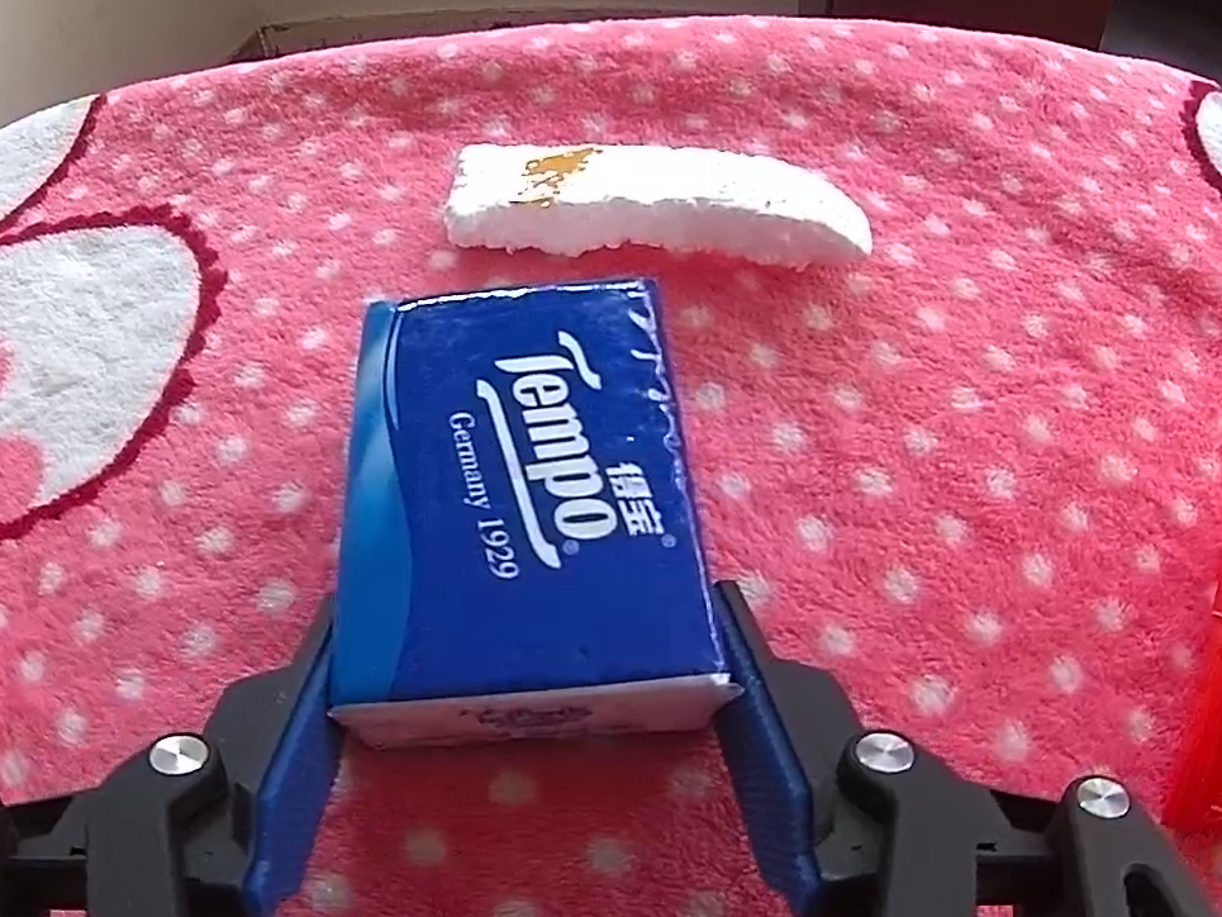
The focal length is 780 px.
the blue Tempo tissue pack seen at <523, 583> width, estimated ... 5 centimetres
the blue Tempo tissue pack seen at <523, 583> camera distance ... 10 centimetres
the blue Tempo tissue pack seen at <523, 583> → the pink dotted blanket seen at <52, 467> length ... 12 centimetres
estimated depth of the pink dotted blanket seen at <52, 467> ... 16 centimetres
